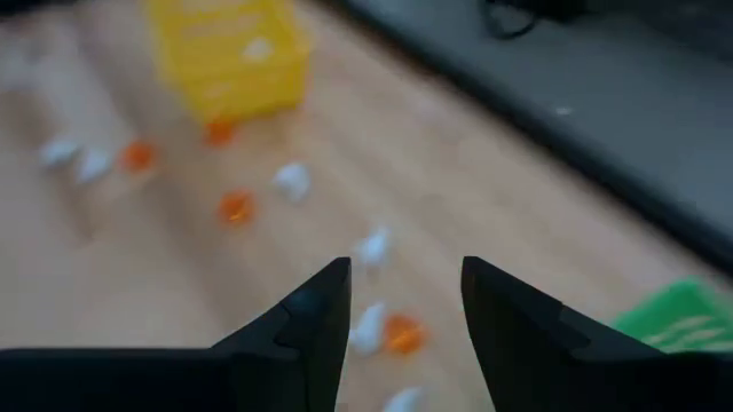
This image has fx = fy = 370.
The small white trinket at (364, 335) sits 123 mm from the gripper's fingertips.
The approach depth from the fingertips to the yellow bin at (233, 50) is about 303 mm.
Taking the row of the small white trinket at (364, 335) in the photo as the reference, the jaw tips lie above it.
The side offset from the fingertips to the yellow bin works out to 149 mm to the left.
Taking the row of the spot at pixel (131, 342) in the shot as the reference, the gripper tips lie above it.
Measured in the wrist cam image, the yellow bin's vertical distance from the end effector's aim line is 73 mm up.
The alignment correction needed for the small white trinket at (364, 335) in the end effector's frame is 14 mm to the left and 91 mm down.
